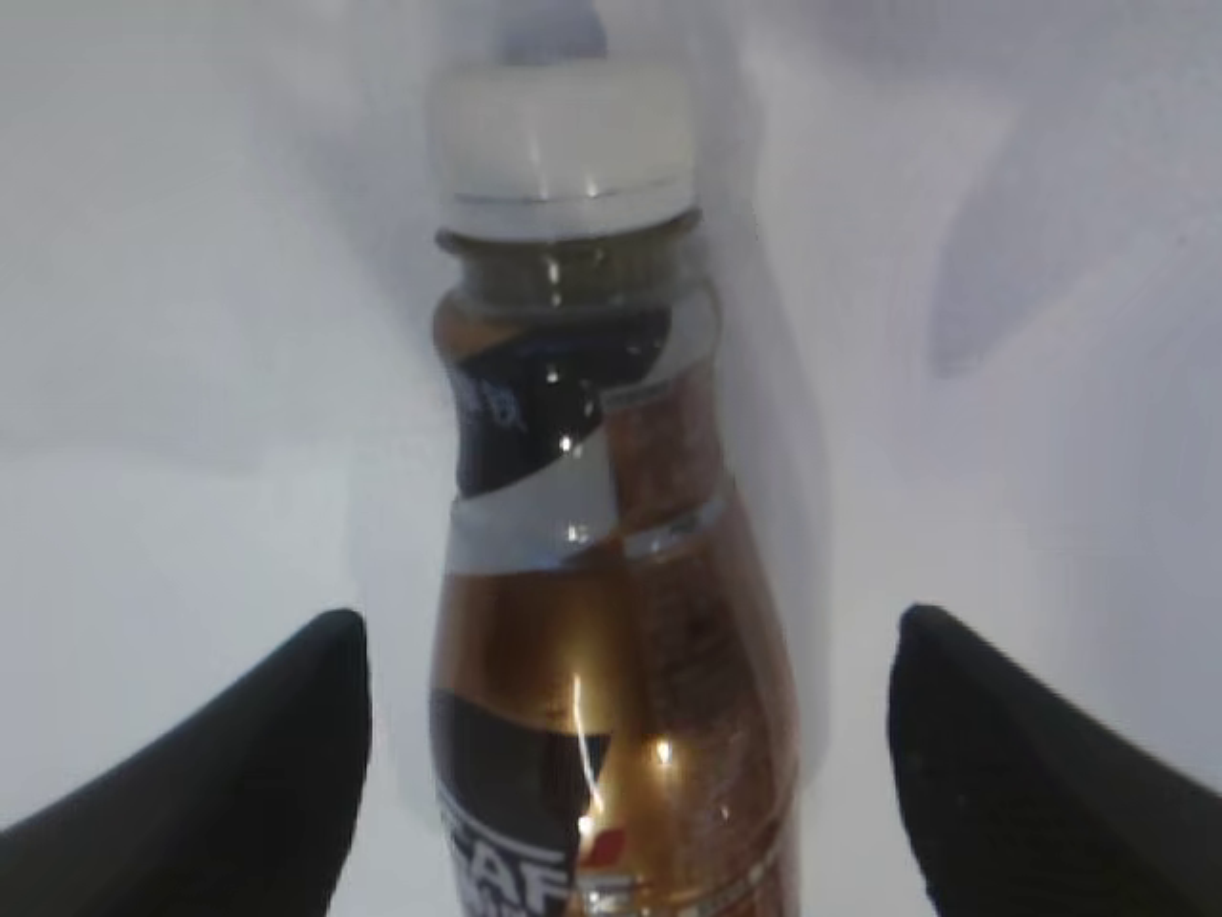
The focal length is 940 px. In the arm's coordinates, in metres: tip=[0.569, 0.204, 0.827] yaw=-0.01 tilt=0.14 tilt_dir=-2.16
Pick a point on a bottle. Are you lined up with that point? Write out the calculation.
Bottle: at (594, 572)
Where the gripper would land: (630, 675)
Gap right in the image ~ -0.004 m
Gap up in the image ~ 0.014 m
Image right, in the arm's axes = (cos(yaw), sin(yaw)) = (cos(-0.01), sin(-0.01)) = (1.000, -0.010)
Image up, in the arm's axes = (-sin(yaw), cos(yaw)) = (0.010, 1.000)
Move = gap right * image right + gap up * image up = -0.004 * (1.000, -0.010) + 0.014 * (0.010, 1.000) = (-0.004, 0.014) m
New position = tip + move = (0.569, 0.204) + (-0.004, 0.014) = (0.565, 0.218) m
Distance to move = sqrt((-0.004)**2 + 0.014**2) = 0.015 m
Lined up (within 0.02 m)? 0.015 < 0.02, so yes
